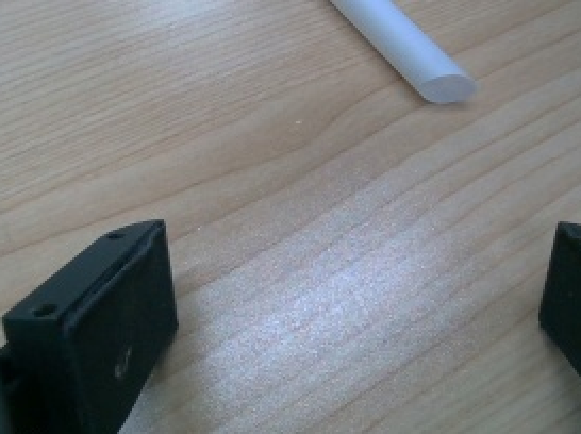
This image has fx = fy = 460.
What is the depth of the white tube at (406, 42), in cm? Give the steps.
Actual span ≈ 1.1 cm
Edge pixels: (389, 61), (419, 30)
Apparent span = √((419 - 389)² + (61 - 30)²) = 43 px
Distance = focal length × actual span / apparent span = 460 × 1.1 / 43 = 11.8 cm
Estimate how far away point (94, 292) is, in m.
0.068
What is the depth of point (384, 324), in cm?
10.2
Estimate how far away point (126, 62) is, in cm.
13.3
